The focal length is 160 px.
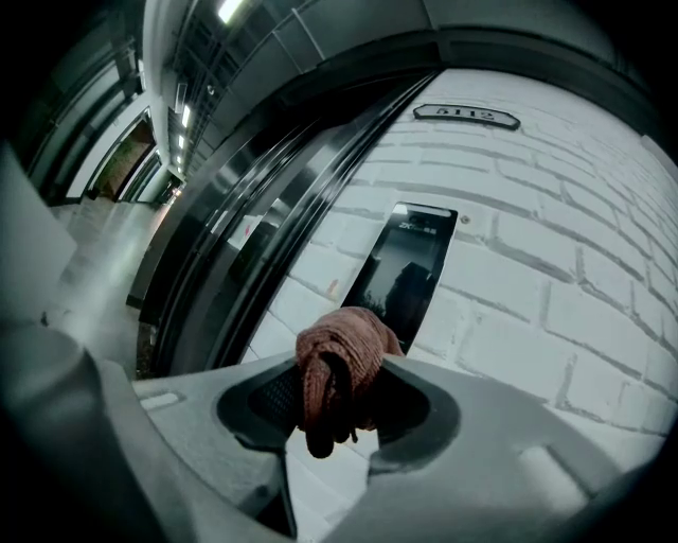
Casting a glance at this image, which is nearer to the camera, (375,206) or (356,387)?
(356,387)

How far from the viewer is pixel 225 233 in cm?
85.4

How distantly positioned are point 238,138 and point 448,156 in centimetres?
247.2

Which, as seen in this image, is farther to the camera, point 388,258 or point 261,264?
point 261,264

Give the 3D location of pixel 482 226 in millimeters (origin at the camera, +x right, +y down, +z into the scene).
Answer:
(163, -51, 145)

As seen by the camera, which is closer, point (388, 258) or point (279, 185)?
point (388, 258)

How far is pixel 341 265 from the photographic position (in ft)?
0.664

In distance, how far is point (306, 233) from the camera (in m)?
0.242

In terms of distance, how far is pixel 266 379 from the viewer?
0.061m

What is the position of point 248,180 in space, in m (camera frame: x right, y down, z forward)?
(-0.661, -0.650, 0.970)

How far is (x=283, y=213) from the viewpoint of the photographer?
237mm

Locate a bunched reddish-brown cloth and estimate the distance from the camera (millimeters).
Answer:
(336, 367), 72 millimeters

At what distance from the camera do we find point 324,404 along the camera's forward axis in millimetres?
69

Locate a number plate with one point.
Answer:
[465,117]

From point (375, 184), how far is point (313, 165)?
0.127 m

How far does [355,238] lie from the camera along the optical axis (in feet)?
0.693

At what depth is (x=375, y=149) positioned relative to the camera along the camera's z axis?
28.7 centimetres

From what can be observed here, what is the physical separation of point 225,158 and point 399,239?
2348 millimetres

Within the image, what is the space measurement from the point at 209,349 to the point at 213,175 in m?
2.140
